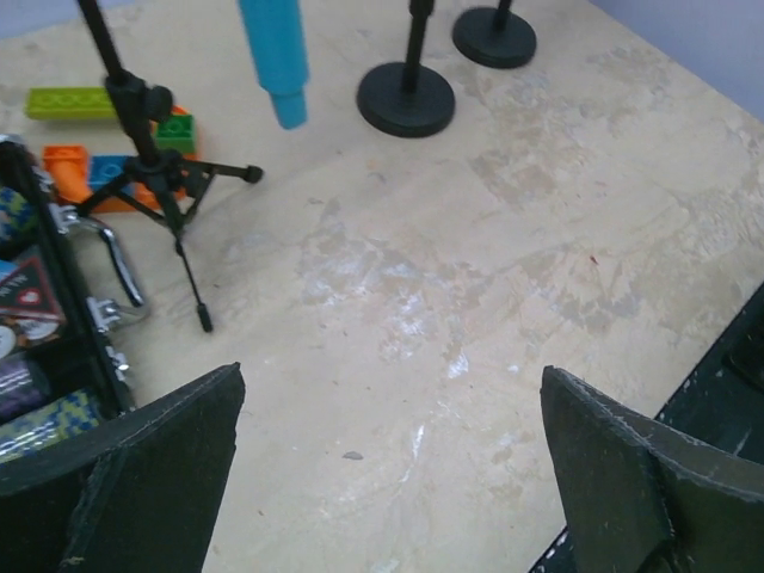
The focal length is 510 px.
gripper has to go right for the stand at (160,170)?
no
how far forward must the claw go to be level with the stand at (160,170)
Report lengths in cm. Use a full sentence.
Depth-wise, along the approach, the stand at (160,170) lies in front of the fingers by 22.3 cm.
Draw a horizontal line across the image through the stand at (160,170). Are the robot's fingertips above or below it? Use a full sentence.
The robot's fingertips appear below the stand at (160,170) in the image.
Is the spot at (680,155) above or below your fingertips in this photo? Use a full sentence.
The spot at (680,155) appears above the fingertips in the photo.
